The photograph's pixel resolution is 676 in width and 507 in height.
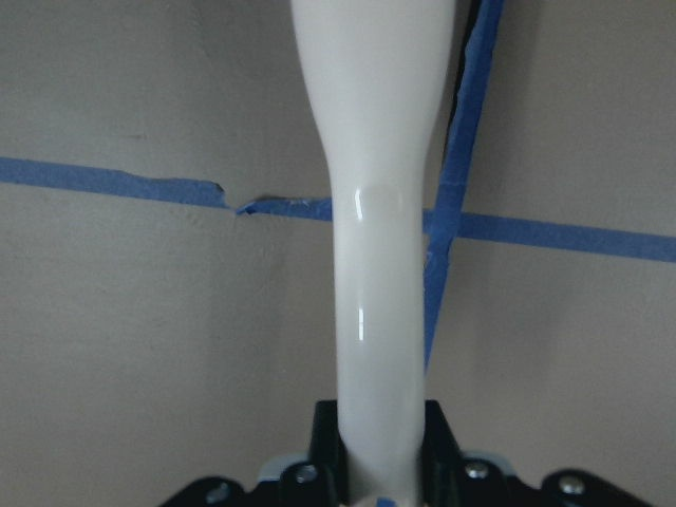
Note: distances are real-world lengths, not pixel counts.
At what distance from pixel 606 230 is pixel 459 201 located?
0.185 ft

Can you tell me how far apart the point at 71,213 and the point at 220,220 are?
0.195 feet

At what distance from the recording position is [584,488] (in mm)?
102

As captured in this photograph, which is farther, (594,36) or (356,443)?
(594,36)

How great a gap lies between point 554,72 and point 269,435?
0.630ft

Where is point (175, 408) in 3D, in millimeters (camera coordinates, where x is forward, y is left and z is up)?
(227, 78, -73)

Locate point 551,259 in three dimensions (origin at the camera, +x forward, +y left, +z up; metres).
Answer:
(0.186, -0.079, -0.003)

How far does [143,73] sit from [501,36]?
12.1 centimetres

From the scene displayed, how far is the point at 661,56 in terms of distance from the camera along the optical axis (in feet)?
0.513

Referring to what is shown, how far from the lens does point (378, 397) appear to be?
12.7 cm

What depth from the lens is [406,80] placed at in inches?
4.70

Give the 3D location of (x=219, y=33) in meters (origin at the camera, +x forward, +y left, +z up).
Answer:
(0.162, 0.042, 0.072)

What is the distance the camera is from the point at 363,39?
0.117 meters

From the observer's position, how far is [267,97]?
0.169 m

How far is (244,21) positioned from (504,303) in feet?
0.462

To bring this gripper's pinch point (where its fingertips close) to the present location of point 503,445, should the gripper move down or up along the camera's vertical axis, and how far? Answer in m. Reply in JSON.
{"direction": "down", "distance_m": 0.029}

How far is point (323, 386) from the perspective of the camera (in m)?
0.217

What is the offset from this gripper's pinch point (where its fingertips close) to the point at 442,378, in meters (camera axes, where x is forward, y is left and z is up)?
(0.051, -0.031, 0.005)

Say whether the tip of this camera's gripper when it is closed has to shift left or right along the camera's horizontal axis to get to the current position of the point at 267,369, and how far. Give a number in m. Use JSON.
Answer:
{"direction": "left", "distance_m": 0.045}

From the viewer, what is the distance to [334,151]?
12.6 cm

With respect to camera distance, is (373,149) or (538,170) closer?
(373,149)

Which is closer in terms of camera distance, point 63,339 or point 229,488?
point 229,488

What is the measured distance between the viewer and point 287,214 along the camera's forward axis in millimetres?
186

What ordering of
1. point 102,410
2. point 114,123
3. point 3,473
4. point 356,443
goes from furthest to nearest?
point 3,473, point 102,410, point 114,123, point 356,443

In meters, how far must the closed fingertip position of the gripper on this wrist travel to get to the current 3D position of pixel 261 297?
0.073

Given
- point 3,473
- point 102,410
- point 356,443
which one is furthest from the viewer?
point 3,473

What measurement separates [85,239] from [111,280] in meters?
0.020
